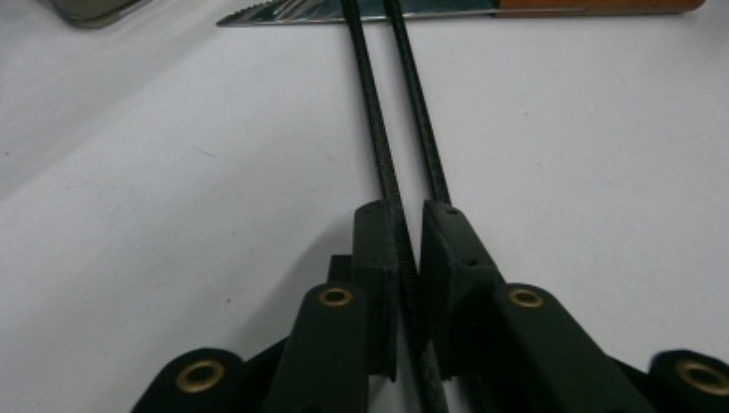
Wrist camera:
The point at 502,167 and the point at 21,283 differ in depth, and the closer of them is the point at 21,283.
The point at 584,160 has a depth from the camera of 13.7 cm.
The camera is separated from the point at 384,360 by 7.7 cm.
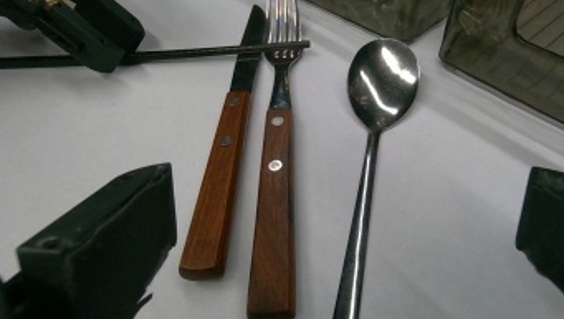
The point at 328,242 and the point at 119,311 differ in depth, and the closer of them is the point at 119,311.
The point at 280,70 has a depth from the camera of 20.3 cm.
The camera is separated from the point at 452,214 by 13.7 cm.
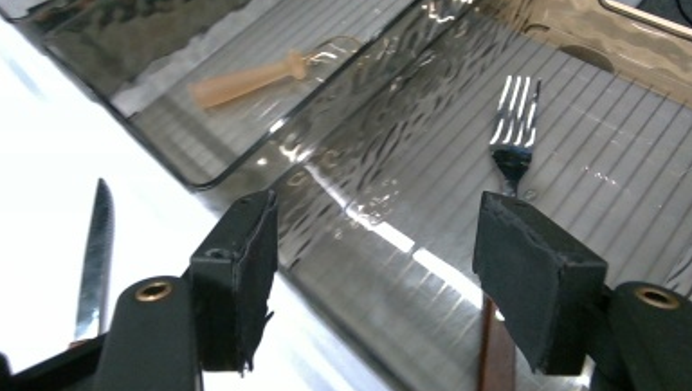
The point at 119,96 has a depth from the camera of 29.1 cm.
The camera is separated from the point at 593,211 by 21.6 cm.
